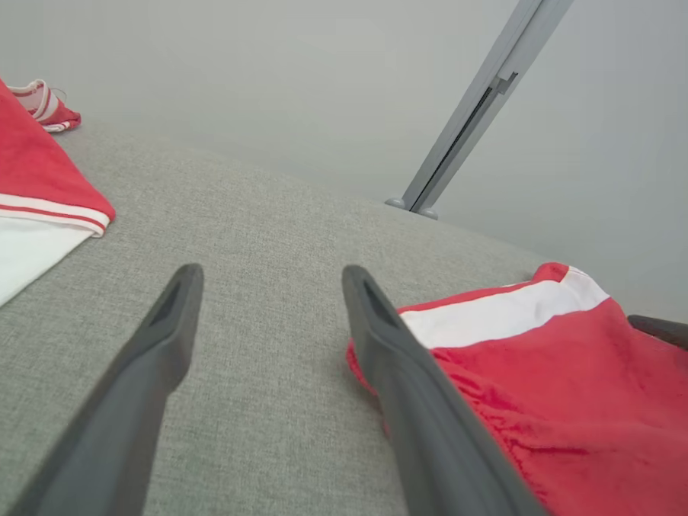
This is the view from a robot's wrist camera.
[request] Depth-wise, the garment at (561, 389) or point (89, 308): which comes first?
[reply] Point (89, 308).
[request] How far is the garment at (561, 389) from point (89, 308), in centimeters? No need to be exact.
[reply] About 28 cm.
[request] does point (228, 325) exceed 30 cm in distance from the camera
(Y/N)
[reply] N.
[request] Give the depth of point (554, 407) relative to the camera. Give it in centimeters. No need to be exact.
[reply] About 23 cm.
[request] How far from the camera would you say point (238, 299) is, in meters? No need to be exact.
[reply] About 0.22 m.
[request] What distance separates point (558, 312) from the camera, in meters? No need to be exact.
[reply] About 0.31 m.
